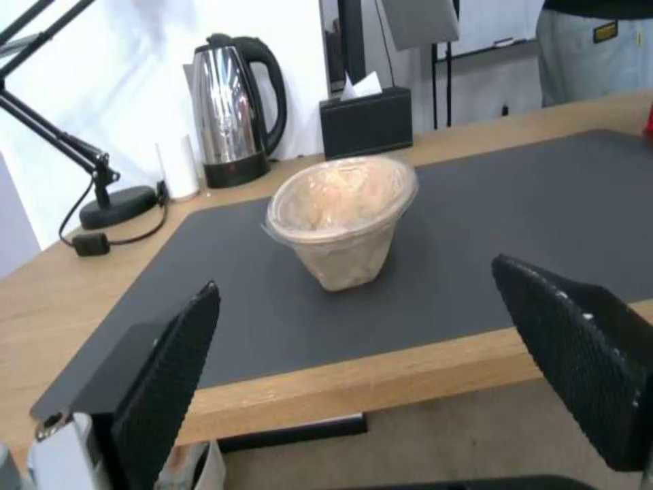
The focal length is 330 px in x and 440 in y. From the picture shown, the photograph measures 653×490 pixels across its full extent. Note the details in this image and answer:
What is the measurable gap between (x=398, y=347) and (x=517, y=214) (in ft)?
0.805

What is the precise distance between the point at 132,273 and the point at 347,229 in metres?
0.348

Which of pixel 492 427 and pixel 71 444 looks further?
pixel 492 427

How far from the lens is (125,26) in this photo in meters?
0.767

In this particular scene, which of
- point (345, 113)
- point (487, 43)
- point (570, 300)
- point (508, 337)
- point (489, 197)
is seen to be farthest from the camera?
point (487, 43)

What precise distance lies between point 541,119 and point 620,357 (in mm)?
861

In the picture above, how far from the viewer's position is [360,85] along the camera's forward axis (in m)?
0.778

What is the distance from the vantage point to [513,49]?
8.924ft

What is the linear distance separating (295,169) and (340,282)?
49.6cm

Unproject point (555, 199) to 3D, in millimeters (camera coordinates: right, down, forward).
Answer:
(291, -47, 414)

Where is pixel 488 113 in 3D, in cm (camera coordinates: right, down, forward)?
(143.4, -89.0, 287.9)

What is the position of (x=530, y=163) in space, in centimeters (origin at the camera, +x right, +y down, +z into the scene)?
(33.2, -10.3, 53.0)

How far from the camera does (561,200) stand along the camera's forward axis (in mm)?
407

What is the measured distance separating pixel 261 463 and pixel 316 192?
0.944 m

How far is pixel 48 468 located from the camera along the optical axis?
63mm

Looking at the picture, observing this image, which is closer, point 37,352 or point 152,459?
point 152,459

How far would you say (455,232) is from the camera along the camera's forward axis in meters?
0.387

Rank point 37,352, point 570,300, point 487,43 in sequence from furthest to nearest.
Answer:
1. point 487,43
2. point 37,352
3. point 570,300

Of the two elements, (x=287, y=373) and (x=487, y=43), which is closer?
(x=287, y=373)

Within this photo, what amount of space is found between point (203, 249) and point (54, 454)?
1.410ft

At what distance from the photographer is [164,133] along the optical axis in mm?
842

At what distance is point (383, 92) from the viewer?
2.474 ft

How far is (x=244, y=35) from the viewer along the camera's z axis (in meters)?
0.777
